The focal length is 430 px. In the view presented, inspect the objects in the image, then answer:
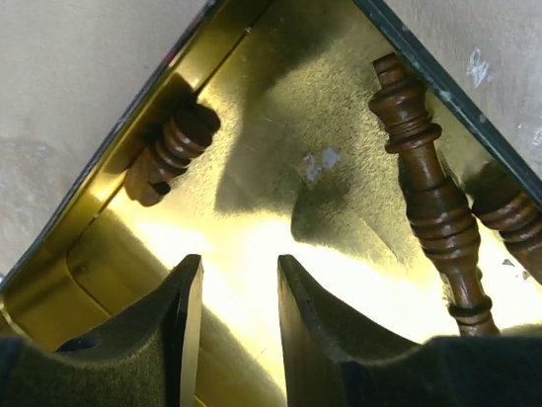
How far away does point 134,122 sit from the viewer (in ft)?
0.47

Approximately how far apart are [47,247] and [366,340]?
0.15m

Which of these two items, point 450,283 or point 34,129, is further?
point 34,129

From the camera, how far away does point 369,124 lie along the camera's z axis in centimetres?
14.4

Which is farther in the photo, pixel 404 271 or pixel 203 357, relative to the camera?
pixel 203 357

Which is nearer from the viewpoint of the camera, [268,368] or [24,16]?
[24,16]

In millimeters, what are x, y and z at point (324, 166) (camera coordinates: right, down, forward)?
(18, -13, 152)

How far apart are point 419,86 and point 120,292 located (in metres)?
0.15

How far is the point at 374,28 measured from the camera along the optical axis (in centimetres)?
13.3

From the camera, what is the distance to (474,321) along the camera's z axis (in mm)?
141

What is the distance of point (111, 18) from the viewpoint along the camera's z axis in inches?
5.98

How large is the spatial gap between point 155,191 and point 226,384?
0.344 ft

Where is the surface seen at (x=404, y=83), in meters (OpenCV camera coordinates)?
(0.037, -0.033, 0.123)

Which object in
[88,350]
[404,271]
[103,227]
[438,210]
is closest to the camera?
[88,350]

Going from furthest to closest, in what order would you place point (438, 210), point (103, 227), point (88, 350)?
1. point (103, 227)
2. point (438, 210)
3. point (88, 350)

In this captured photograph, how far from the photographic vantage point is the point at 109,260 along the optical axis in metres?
0.19

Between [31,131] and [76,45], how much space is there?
45 millimetres

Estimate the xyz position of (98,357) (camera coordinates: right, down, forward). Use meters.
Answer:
(-0.027, 0.024, 0.063)

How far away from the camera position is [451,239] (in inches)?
5.18

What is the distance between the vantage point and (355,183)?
0.497 feet

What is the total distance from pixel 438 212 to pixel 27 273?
0.16 metres

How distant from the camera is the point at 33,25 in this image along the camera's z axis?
160 millimetres

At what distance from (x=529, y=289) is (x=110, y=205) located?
16.2 centimetres
